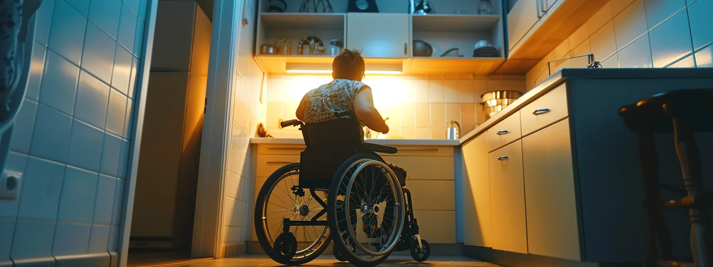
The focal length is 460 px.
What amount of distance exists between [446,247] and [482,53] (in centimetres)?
146

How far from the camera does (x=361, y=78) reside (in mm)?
2279

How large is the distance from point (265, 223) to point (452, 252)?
1537 mm

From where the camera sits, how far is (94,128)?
50.6 inches

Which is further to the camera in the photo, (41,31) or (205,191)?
(205,191)

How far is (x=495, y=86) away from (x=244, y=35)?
2039 mm

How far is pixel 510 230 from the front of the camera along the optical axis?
7.11 feet

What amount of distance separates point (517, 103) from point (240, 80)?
1.75 metres

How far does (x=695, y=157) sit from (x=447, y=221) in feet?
6.34

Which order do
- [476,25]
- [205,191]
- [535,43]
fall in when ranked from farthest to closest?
[476,25], [535,43], [205,191]

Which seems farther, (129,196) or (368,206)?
(368,206)

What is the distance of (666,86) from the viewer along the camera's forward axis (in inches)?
62.9

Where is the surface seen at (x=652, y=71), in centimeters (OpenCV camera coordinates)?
(103, -22, 160)

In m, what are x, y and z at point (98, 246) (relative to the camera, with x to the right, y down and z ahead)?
(-0.74, 0.33, 1.33)

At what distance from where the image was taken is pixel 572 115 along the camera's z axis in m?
1.59

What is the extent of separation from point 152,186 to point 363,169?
1599mm

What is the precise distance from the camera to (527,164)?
196cm

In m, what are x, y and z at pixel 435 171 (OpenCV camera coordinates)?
(0.55, 0.27, 3.19)

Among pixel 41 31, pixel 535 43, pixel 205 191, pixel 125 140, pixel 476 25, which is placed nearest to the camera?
pixel 41 31

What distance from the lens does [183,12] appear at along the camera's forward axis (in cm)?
311

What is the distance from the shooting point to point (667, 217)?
147 centimetres

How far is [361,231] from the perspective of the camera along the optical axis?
113 inches

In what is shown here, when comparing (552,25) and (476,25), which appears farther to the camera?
(476,25)
